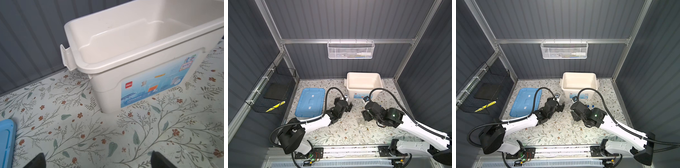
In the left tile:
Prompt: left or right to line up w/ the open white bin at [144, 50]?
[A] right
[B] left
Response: A

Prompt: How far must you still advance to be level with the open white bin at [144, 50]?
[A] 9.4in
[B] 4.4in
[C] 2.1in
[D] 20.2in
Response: B

